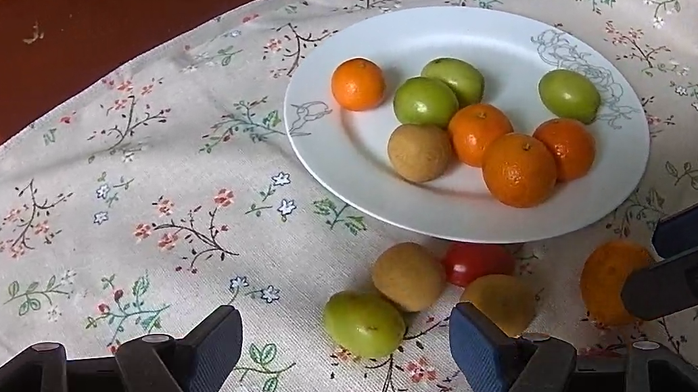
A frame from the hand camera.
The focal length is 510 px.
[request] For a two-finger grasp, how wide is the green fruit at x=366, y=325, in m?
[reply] Around 0.030 m, I'd say.
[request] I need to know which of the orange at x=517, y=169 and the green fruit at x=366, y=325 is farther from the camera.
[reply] The orange is the farther one.
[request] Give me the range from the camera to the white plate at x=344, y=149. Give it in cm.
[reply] 25.0 cm, roughly.
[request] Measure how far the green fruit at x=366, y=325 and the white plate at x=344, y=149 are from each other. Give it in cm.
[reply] It comes to 10.1 cm.
